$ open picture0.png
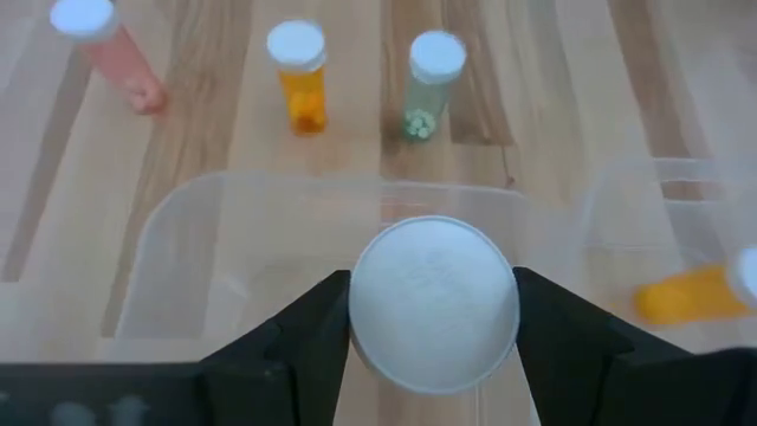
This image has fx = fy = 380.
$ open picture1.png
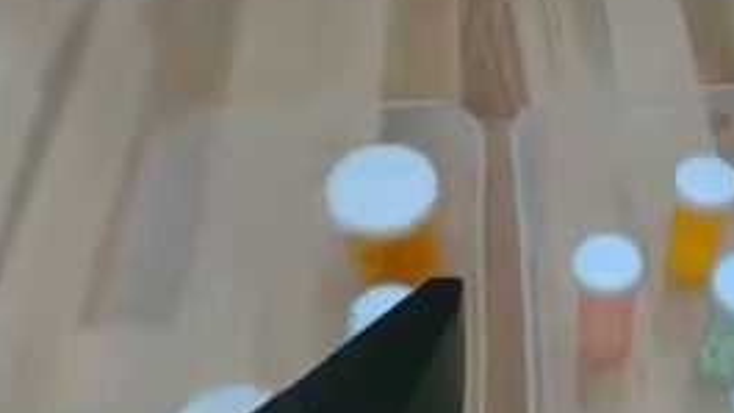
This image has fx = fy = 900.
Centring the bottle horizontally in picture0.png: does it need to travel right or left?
right
